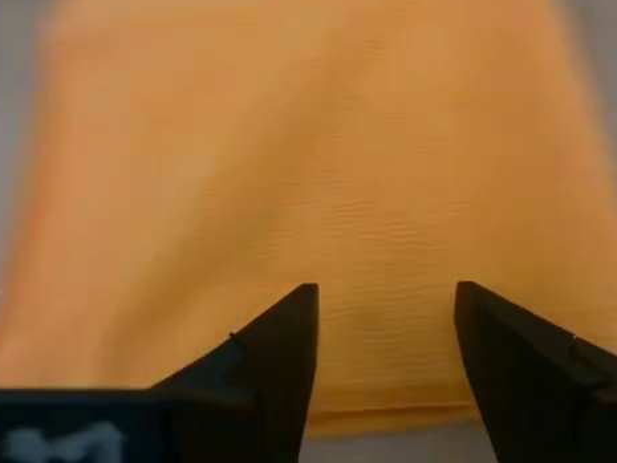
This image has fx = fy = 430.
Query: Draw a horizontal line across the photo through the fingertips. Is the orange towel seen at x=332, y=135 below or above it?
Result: Above.
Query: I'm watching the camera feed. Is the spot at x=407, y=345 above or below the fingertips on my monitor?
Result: Below.
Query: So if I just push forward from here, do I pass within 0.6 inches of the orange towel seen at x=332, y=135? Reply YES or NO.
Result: NO.
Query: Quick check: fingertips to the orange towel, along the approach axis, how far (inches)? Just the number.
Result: 2.0
